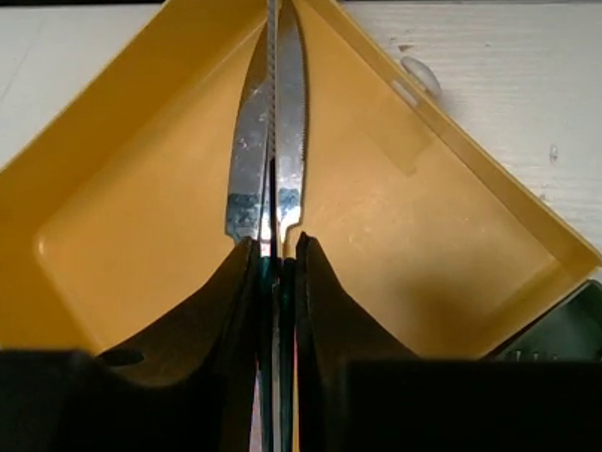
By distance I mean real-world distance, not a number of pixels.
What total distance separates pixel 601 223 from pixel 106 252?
0.230 m

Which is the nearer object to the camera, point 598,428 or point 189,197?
point 598,428

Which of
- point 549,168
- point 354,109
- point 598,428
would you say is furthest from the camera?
point 354,109

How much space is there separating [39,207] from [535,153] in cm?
23.2

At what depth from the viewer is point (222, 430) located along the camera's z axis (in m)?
0.068

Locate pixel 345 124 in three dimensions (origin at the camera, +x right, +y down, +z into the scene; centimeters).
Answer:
(2.1, -4.7, 26.8)

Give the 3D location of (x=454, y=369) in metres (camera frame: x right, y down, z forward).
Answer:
(0.009, 0.008, 0.034)

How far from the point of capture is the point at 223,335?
0.086 meters

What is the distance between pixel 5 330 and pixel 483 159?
0.676ft

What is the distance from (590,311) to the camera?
22.3 cm

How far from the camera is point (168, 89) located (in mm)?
278

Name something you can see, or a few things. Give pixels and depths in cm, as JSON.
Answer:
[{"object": "yellow tray", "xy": [452, 162], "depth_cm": 25.3}]

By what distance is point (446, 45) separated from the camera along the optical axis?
260 mm

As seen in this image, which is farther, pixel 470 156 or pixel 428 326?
pixel 428 326

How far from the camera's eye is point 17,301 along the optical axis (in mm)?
268

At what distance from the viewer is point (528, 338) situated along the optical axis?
23.7 centimetres

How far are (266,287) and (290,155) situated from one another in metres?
0.151

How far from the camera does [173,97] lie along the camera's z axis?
28.3 centimetres
